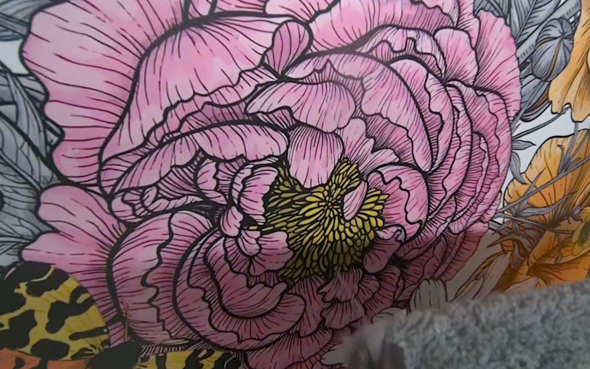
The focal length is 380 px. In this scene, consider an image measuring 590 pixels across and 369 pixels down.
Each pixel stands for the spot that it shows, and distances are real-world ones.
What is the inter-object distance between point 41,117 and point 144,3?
6.5cm

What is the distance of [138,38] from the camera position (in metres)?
0.190

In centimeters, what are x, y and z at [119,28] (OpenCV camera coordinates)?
(-7.6, -6.6, 18.7)

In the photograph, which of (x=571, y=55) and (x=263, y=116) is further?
(x=571, y=55)

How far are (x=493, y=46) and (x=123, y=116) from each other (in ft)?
0.792

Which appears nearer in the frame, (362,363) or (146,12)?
(362,363)

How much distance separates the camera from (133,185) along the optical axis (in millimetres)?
221

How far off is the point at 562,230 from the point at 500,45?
0.873 ft

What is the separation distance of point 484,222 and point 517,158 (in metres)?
0.066

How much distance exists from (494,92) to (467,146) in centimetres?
4.6

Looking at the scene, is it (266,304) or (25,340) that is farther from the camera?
(266,304)

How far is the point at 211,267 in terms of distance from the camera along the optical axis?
0.852 feet

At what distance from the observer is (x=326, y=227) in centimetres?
27.6

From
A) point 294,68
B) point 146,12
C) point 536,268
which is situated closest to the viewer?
point 146,12

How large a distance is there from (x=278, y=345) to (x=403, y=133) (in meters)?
0.181

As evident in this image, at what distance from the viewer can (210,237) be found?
0.250 metres

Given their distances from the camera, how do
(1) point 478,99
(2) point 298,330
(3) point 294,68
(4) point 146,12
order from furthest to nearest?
(2) point 298,330 → (1) point 478,99 → (3) point 294,68 → (4) point 146,12

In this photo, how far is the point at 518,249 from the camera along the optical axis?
38.0 cm

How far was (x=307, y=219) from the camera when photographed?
0.876 feet

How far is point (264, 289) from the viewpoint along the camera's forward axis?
282 mm

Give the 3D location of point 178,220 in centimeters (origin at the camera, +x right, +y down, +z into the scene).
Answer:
(-6.3, 1.8, 23.8)

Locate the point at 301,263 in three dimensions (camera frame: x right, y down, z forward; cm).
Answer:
(0.7, 5.2, 28.3)

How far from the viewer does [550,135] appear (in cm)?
31.7
